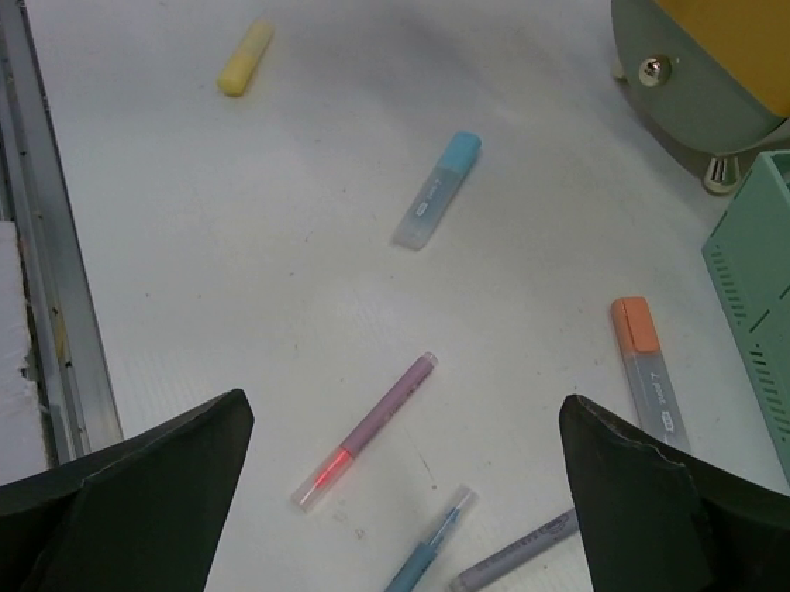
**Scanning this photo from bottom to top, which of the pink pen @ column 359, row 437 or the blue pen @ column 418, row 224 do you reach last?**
the blue pen

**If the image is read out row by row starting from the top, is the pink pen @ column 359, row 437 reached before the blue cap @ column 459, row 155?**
no

